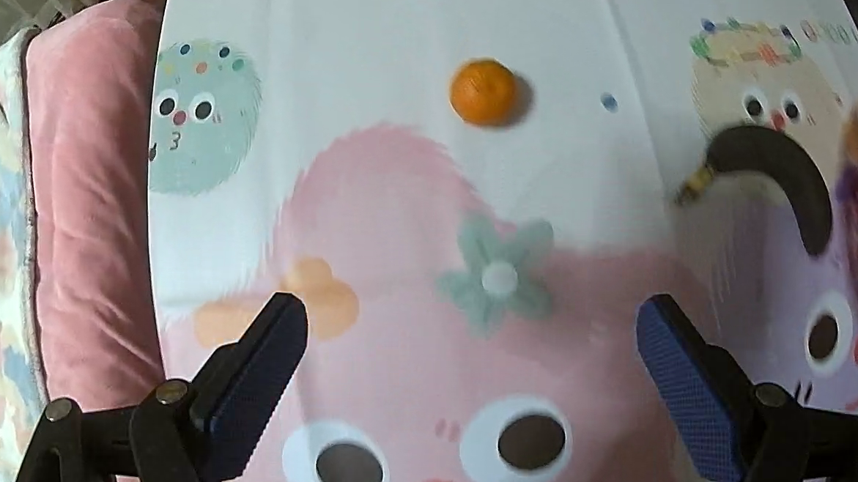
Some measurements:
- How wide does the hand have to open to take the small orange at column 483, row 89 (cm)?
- 3.9cm
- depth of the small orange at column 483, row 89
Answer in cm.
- 25.0cm
